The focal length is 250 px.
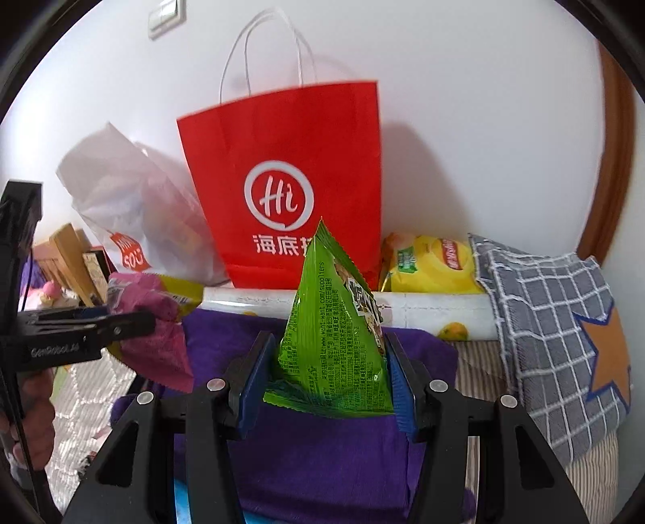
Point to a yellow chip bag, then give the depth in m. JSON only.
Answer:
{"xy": [427, 262], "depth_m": 0.320}

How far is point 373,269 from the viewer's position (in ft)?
0.985

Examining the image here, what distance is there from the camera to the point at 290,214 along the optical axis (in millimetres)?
270

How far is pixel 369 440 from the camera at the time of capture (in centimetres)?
19.4

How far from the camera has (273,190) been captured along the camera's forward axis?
0.255 m

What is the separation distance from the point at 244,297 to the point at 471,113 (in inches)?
16.07

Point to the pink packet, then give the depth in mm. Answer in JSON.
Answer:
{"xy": [152, 306], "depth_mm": 166}

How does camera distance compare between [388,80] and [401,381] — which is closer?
[401,381]

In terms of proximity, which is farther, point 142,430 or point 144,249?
point 144,249

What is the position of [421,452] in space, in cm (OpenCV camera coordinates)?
(7.8, 14.7, 15.5)

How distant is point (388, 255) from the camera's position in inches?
13.34

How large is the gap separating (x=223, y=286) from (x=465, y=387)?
386 millimetres

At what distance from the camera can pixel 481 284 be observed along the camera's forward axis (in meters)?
0.295

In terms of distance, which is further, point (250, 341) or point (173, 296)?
point (250, 341)

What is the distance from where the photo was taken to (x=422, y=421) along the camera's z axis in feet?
0.199

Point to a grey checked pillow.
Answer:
(552,331)

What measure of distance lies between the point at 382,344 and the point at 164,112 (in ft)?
1.639

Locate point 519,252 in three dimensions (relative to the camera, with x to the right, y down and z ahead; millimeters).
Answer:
(308, -36, 311)

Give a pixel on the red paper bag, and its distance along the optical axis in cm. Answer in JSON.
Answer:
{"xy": [290, 190], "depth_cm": 25.1}

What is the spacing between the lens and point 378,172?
21.5 centimetres

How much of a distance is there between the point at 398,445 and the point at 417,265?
0.224 meters

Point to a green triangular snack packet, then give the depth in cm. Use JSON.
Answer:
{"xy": [335, 343], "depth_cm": 9.4}
